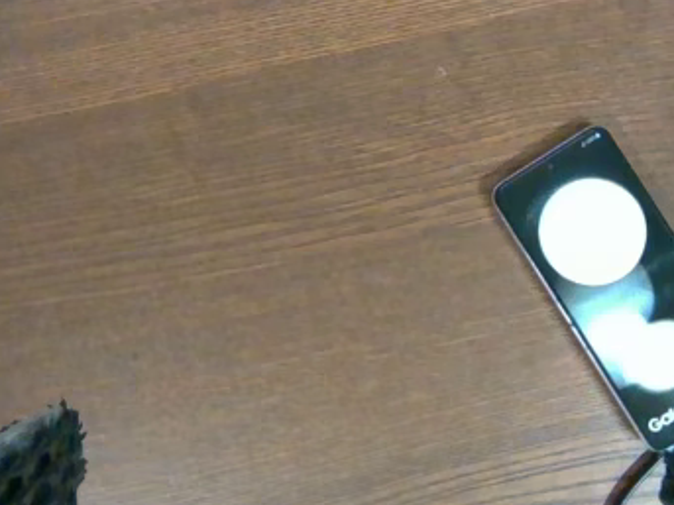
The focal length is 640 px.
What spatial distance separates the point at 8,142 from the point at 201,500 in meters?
0.224

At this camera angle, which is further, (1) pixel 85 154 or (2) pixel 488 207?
(1) pixel 85 154

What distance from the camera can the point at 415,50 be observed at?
34.2 centimetres

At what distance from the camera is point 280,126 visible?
0.350 m

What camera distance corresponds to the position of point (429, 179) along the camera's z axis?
0.343 metres

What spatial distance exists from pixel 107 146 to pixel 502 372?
249 millimetres

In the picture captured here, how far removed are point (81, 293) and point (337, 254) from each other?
143 millimetres

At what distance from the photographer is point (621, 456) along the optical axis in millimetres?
336

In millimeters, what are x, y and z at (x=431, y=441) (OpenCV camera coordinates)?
(51, 102, 345)

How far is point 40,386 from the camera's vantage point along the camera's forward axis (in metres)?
0.367

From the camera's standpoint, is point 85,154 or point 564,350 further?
point 85,154

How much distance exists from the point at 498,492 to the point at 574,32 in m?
0.253

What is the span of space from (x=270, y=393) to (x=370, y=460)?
65 millimetres

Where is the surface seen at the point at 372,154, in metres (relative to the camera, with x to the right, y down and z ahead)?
(0.020, -0.053, 0.345)

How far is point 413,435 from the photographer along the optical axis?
0.346 m

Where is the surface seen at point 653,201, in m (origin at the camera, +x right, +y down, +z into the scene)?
(0.171, -0.027, 0.330)

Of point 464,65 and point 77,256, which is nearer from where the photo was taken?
point 464,65

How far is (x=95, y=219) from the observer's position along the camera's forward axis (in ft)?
1.188

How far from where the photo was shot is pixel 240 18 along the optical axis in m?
0.351

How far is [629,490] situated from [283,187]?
24.8 cm

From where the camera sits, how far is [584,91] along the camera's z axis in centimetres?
33.3
